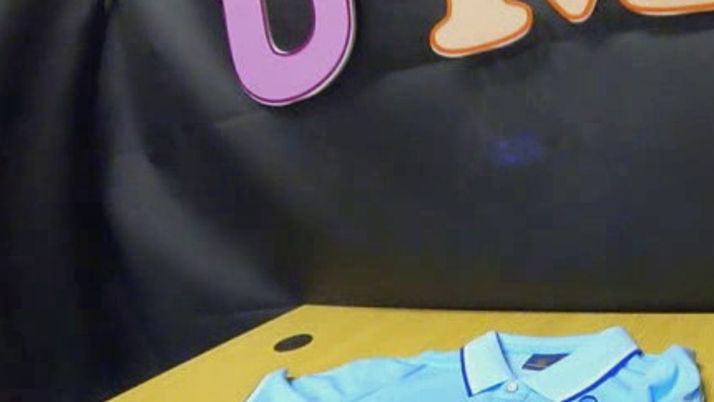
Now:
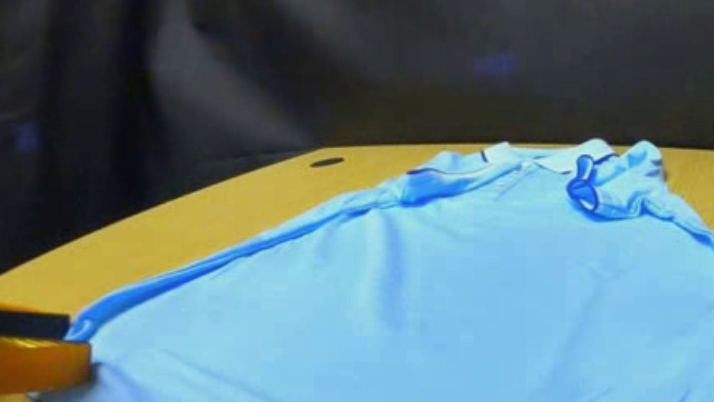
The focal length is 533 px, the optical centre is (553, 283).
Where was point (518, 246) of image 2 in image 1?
out of view
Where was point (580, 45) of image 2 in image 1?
[584, 179]
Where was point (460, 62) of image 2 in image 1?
[435, 209]
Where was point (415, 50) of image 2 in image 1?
[379, 195]
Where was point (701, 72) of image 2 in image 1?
out of view
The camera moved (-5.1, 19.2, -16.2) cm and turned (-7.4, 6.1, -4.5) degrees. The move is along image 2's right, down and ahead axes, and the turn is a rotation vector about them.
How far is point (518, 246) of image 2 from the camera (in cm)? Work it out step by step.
In image 1: out of view, so can't triangulate
Depth ≈ 39.4 cm
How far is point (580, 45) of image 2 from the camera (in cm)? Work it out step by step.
In image 1: (584, 179)
Lens distortion: too large to triangulate
Depth ≈ 69.0 cm
